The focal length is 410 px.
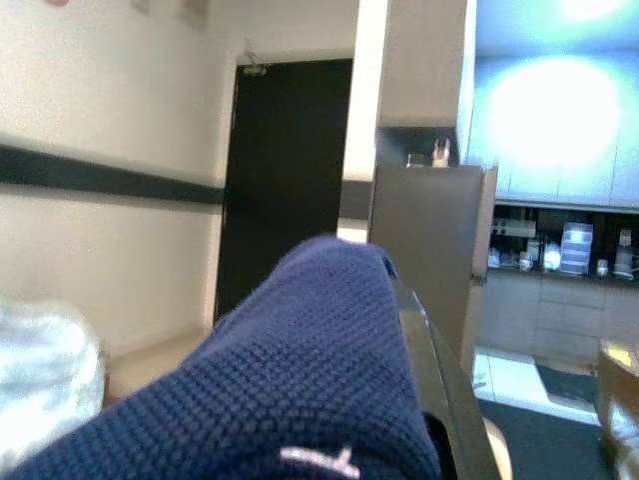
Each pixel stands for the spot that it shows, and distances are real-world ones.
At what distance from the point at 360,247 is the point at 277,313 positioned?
2.9cm

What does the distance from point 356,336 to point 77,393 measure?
0.481 metres

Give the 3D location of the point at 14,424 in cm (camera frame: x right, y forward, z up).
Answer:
(-26.5, 34.6, -16.5)

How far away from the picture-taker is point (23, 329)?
0.475 m

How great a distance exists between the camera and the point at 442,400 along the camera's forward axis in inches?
2.57

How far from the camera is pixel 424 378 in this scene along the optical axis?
0.068 meters

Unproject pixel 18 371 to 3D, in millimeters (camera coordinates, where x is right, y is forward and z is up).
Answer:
(-302, 400, -138)

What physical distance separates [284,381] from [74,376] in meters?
0.494

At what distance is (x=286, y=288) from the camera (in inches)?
2.85

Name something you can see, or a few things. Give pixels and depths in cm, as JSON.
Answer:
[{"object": "navy sweater", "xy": [300, 370], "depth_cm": 5.7}]

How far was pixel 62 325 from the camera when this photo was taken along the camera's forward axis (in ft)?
1.633

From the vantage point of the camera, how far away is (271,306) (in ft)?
0.226

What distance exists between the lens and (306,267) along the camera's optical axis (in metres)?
0.077

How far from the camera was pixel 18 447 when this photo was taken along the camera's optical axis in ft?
1.012
